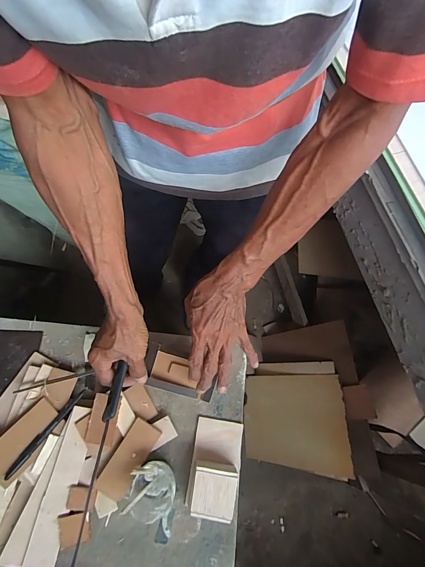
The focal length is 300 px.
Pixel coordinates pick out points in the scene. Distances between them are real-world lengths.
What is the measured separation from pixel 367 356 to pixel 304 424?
427mm

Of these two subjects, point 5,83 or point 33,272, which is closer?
point 5,83

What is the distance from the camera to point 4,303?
1.07 meters

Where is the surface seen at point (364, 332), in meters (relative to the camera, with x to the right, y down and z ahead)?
(0.546, 0.177, 1.093)

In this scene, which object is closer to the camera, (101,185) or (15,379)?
(101,185)

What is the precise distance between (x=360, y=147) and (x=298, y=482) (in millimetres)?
1055

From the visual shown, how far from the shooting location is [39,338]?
519mm

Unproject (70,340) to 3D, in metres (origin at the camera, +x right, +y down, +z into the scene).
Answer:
(-0.243, 0.099, 0.523)

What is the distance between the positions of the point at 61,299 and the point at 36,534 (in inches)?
31.69

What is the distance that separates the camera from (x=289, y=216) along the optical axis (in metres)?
0.33

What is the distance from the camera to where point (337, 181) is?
0.946 ft

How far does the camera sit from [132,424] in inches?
18.50

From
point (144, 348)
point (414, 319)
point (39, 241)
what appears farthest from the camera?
point (39, 241)

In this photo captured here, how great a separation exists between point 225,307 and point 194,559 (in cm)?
37.5

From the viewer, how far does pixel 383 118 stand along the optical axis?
0.819ft

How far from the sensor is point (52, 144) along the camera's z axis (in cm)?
28.4

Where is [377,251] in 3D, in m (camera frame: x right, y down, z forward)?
(0.297, -0.058, 0.549)

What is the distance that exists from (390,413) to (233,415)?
79.2 centimetres

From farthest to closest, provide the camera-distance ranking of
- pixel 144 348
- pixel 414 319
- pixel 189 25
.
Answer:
pixel 414 319, pixel 144 348, pixel 189 25

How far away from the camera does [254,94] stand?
0.24 metres

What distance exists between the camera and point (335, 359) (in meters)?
0.86

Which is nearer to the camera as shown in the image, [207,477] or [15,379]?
[207,477]

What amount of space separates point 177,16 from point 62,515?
58.6 cm
